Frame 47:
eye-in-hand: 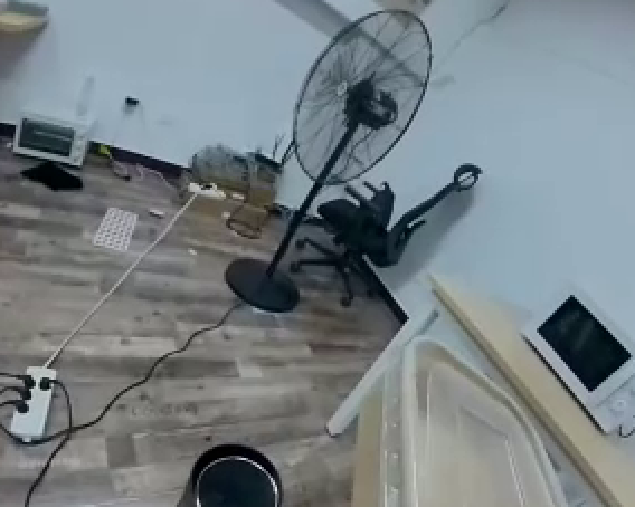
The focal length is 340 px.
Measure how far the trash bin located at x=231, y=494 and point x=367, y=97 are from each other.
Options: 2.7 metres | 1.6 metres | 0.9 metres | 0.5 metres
1.6 metres
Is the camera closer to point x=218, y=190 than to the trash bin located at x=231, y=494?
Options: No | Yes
No
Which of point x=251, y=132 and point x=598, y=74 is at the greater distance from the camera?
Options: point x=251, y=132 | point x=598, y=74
point x=251, y=132
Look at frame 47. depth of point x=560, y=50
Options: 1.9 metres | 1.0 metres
1.9 metres
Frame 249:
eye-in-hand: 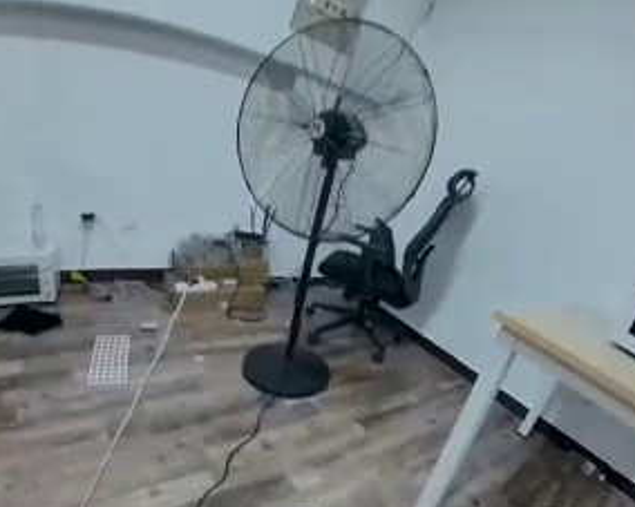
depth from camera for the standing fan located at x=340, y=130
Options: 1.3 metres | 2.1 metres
1.3 metres
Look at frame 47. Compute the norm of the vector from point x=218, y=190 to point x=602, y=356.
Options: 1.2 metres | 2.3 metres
2.3 metres
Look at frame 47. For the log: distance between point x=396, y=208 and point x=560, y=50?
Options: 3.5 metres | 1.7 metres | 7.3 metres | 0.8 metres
1.7 metres
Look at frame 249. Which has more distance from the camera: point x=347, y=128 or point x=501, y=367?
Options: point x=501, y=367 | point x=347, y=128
point x=347, y=128
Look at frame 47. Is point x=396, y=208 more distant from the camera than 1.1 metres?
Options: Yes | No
Yes
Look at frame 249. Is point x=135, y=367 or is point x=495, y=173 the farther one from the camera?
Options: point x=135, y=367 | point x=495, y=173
point x=495, y=173
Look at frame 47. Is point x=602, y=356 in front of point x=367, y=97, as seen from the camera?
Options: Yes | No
Yes
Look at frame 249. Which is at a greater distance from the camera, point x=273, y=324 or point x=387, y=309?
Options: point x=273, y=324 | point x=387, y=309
point x=387, y=309
